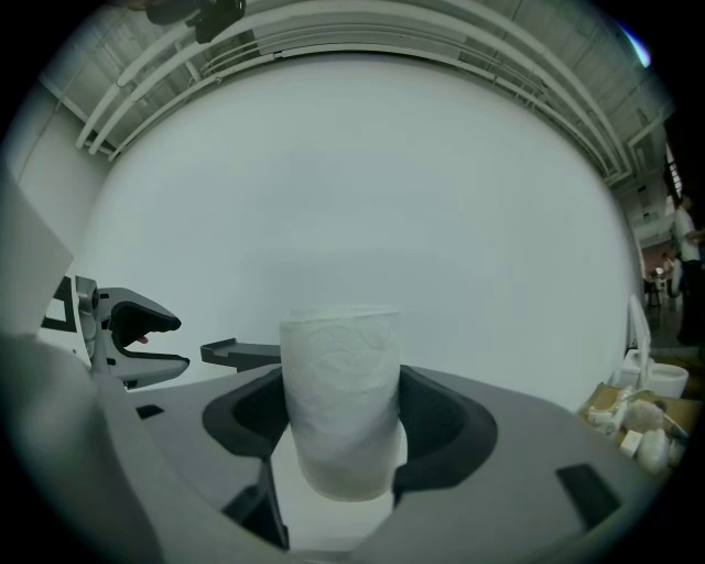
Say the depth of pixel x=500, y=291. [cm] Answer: 28.5 cm
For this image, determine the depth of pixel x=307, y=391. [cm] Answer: 8.2 cm
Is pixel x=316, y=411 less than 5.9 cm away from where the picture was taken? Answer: no
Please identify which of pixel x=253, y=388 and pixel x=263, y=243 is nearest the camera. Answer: pixel x=253, y=388
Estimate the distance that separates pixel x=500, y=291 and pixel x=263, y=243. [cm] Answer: 49.2 cm
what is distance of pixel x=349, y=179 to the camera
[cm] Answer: 31.5 cm
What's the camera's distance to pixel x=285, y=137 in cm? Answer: 34.0 cm
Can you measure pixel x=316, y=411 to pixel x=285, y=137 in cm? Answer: 55.1 cm
